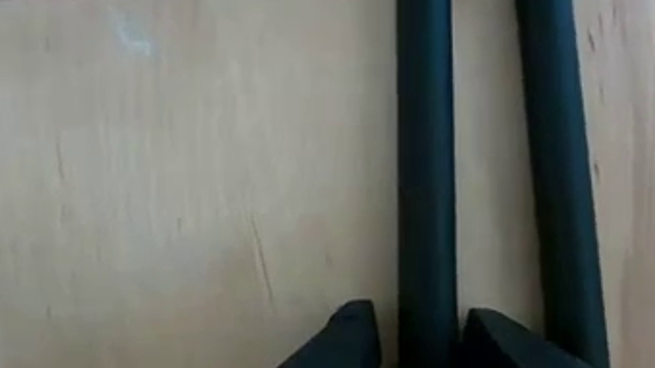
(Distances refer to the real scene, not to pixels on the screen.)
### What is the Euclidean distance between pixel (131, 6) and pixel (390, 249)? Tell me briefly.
About 6.2 cm.

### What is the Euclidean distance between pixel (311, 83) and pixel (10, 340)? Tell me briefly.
About 6.7 cm.

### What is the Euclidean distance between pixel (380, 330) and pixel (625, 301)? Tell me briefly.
About 4.4 cm.

